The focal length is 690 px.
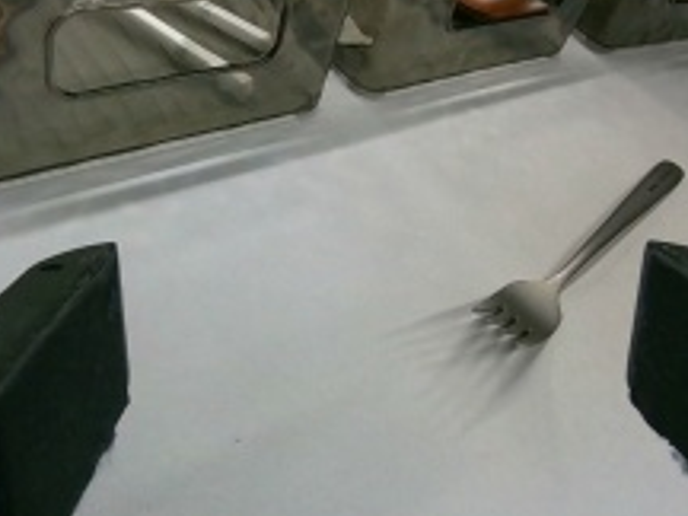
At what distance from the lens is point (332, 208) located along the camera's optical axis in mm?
260

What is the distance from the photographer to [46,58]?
0.650 ft

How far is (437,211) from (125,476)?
0.154 m

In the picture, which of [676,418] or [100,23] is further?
[100,23]

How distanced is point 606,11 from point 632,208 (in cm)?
14.7

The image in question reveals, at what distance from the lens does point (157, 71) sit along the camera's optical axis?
27.6 cm

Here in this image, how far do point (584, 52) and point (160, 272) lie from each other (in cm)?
29.6

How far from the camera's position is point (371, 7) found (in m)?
0.287

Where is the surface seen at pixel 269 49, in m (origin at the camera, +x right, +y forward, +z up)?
(-0.028, 0.251, 0.077)

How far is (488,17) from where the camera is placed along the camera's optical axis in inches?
12.78

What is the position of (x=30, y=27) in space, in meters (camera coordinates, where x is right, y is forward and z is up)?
(-0.088, 0.188, 0.065)

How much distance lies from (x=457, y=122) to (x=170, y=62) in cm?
13.1

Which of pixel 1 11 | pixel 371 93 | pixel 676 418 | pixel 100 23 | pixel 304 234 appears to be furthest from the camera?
pixel 371 93

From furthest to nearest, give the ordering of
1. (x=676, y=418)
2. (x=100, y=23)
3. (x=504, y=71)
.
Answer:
(x=504, y=71) → (x=100, y=23) → (x=676, y=418)

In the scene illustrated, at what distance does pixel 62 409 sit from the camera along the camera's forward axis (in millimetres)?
72

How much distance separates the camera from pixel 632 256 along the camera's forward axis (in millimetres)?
289

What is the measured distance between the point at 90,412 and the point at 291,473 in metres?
0.115

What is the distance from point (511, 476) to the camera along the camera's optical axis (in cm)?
20.5

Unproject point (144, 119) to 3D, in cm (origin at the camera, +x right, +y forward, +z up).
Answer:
(-7.0, 23.9, 4.9)

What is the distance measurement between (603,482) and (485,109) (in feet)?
0.601

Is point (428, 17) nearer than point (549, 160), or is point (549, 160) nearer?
point (428, 17)

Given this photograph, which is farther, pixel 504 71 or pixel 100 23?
pixel 504 71

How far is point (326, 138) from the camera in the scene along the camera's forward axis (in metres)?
0.286
